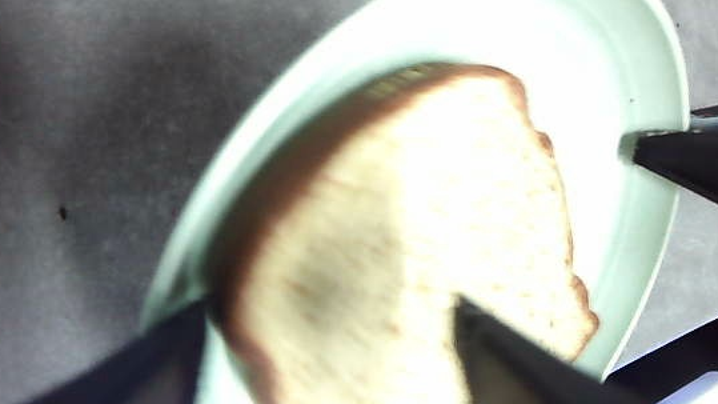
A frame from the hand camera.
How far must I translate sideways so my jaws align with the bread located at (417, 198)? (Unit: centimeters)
About 2.1 cm to the right.
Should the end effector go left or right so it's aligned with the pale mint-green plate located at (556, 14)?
From what I can see, right.
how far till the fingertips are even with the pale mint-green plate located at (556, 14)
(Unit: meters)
I'd say 0.080 m.
